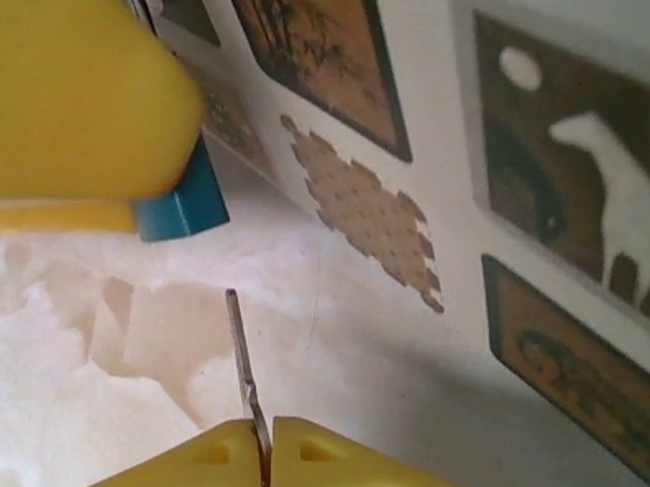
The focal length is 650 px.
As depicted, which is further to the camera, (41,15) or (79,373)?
(79,373)

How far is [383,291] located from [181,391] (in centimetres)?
4.7

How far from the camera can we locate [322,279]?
0.139 meters

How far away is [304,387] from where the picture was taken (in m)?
0.129

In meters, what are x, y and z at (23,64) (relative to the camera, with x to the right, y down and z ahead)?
(-0.030, -0.018, 0.060)

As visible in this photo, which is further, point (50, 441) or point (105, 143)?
point (50, 441)

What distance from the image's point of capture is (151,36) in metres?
0.075

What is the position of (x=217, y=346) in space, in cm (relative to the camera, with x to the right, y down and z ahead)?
(-2.3, 2.2, 13.8)

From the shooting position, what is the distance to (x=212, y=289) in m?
0.145

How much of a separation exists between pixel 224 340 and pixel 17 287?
0.203 ft

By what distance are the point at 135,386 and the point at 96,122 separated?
0.084 metres

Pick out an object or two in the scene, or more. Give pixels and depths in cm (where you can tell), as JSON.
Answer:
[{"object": "padlock", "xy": [187, 204], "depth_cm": 8.2}, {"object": "cream box", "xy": [452, 179]}, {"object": "key", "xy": [247, 359]}]

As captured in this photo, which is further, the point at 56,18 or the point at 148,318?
the point at 148,318

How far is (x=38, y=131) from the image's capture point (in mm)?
63

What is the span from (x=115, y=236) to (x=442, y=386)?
0.283ft

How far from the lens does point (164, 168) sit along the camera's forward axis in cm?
8.0

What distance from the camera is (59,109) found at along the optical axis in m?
0.065

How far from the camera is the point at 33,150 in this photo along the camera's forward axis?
0.206 ft
